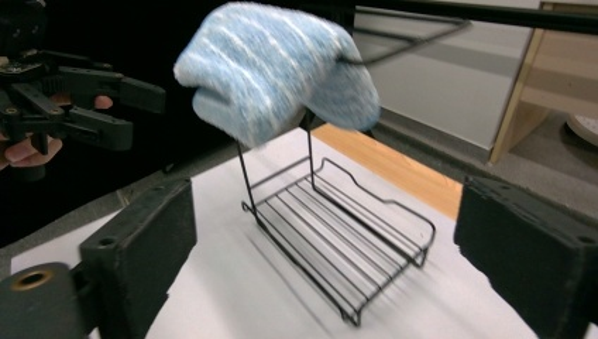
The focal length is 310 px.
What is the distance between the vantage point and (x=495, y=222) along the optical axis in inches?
3.14

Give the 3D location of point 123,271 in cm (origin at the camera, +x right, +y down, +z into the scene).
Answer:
(-3.5, 2.0, 6.1)

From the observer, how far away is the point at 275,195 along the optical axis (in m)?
0.478

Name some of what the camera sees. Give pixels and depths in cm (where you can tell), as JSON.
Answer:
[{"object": "towel", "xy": [274, 72]}, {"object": "rack", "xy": [339, 240], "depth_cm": 40.1}]

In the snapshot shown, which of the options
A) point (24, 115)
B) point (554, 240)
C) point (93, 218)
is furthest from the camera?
point (93, 218)

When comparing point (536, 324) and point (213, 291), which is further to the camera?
point (213, 291)

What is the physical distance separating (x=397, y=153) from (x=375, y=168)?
61 millimetres

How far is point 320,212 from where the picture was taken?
1.451 feet

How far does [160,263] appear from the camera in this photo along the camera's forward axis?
7.6cm

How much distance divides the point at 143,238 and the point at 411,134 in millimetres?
1718

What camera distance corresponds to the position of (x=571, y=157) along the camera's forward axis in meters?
1.381

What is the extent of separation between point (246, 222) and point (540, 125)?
1809mm

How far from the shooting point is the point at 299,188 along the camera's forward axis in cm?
48.8

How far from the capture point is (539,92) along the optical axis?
114.3 centimetres

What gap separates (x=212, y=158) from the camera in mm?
1697

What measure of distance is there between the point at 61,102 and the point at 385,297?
37.1 cm

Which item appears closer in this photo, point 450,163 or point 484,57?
point 484,57

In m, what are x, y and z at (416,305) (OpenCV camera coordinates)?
(0.127, 0.144, 0.325)
